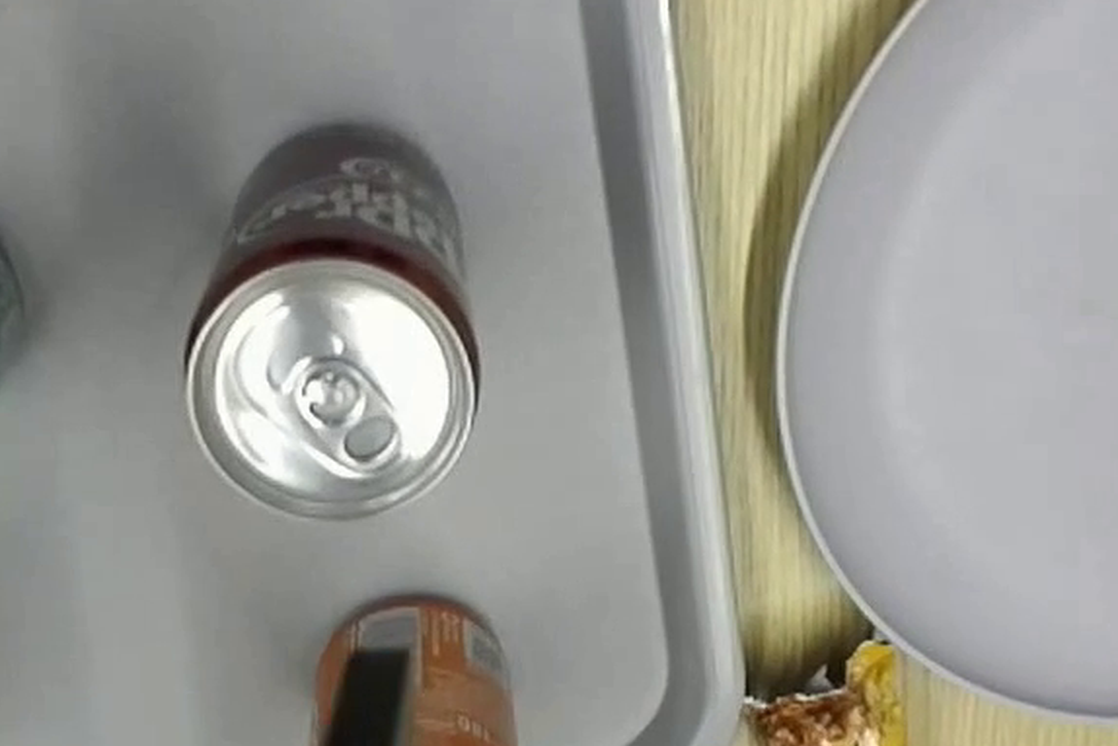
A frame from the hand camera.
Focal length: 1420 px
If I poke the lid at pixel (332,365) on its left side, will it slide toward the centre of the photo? Yes.
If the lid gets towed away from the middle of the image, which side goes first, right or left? Left.
